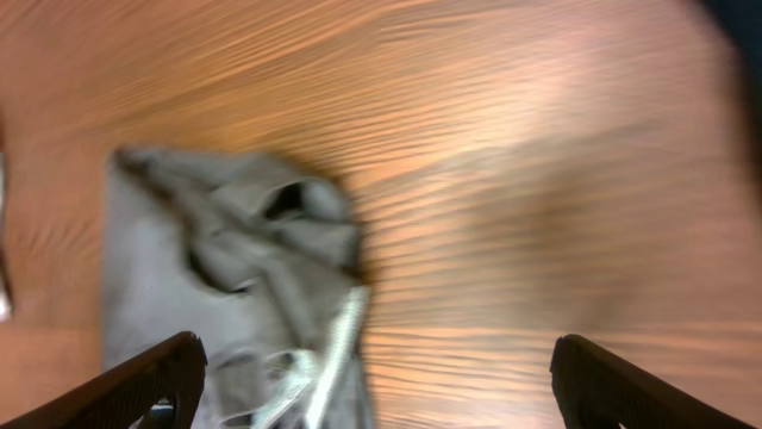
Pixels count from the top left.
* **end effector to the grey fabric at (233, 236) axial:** 7.2 in
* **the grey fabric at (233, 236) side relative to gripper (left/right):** Left
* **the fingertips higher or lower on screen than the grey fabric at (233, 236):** Lower
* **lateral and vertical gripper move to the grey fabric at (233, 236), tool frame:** 4.3 in to the left; 2.6 in down
